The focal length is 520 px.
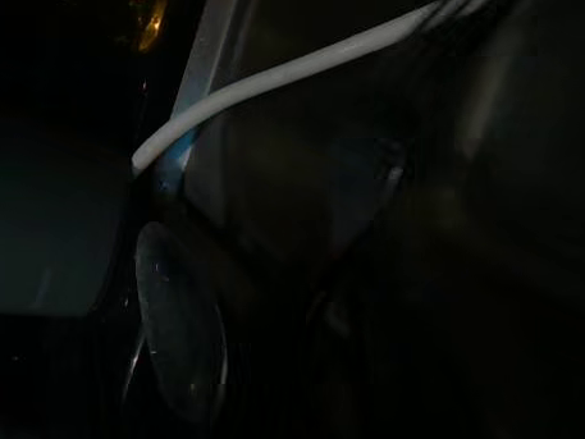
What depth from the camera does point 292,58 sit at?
0.915 ft

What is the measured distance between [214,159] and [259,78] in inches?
1.91

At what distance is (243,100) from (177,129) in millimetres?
40

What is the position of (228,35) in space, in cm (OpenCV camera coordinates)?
(-3.5, -10.2, 28.4)

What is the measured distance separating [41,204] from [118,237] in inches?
1.62

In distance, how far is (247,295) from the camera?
0.404 ft

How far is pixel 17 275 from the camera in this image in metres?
0.26

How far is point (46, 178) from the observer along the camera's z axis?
25.8cm

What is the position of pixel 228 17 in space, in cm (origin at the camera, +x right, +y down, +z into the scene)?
(-3.5, -11.2, 28.3)

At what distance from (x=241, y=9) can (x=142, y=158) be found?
0.10 m

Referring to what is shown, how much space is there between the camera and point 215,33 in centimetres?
28.6

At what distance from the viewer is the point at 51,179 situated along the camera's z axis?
0.851ft

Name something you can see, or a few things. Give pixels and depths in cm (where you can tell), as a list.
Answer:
- hose (305, 65): 26.3 cm
- spoon (178, 333)

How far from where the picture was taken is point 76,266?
0.27 m

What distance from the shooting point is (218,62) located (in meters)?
0.28
